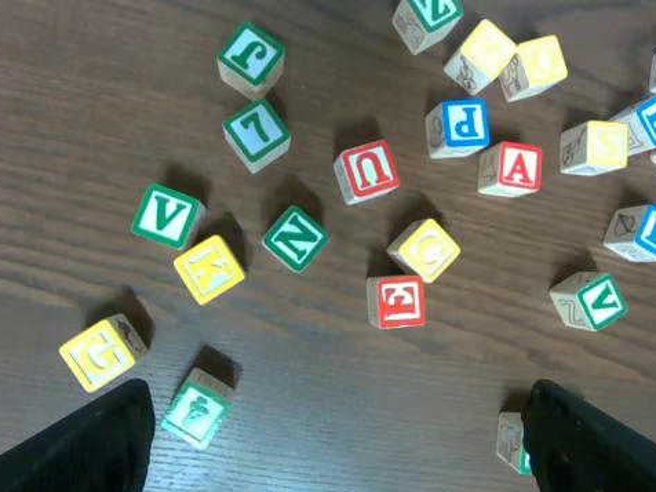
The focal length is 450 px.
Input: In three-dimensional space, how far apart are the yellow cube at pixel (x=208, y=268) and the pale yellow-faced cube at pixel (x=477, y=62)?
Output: 21.1 centimetres
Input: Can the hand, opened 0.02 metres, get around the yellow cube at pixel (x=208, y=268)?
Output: no
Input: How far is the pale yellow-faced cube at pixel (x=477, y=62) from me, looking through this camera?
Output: 28.6 centimetres
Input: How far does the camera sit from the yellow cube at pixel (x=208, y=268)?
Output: 25.5 centimetres
